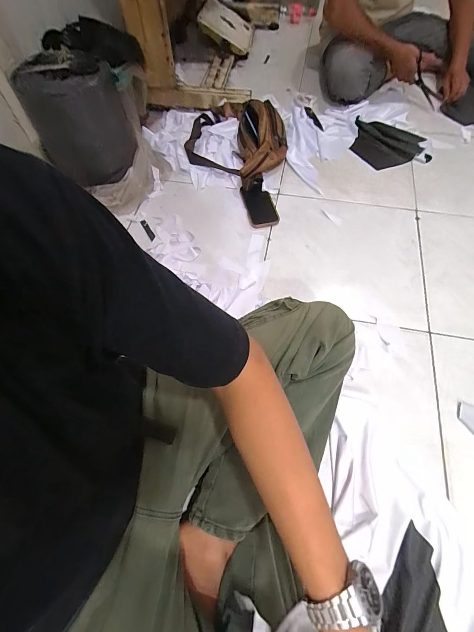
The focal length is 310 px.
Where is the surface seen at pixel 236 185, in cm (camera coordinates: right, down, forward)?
(-0.2, -40.5, 96.1)

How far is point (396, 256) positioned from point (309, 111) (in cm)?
74.1

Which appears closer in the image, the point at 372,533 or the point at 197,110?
the point at 372,533

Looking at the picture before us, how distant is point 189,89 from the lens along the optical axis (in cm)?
113.6

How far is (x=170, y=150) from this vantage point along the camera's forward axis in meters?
1.05

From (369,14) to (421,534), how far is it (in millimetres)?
1628

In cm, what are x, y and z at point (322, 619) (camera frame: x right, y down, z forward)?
(7.1, 25.3, 25.7)

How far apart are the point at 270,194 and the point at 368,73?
2.144 feet

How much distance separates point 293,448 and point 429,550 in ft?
1.30

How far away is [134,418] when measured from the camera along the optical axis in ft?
1.52

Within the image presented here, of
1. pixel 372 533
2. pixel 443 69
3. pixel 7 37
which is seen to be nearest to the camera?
pixel 372 533

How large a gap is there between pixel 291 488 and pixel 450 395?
50.6cm

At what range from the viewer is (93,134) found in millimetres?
856

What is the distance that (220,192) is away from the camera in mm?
979

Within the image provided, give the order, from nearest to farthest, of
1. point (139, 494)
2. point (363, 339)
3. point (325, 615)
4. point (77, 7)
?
point (325, 615) < point (139, 494) < point (363, 339) < point (77, 7)

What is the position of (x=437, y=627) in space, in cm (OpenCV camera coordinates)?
(29.7, 46.1, 45.8)

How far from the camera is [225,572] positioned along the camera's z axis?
441mm

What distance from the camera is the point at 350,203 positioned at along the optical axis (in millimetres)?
895

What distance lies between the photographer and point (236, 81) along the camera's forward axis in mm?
1354

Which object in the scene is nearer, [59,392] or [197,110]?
[59,392]

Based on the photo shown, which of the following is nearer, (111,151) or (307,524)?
(307,524)

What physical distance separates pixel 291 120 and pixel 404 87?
42.9 cm

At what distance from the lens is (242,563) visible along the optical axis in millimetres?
446
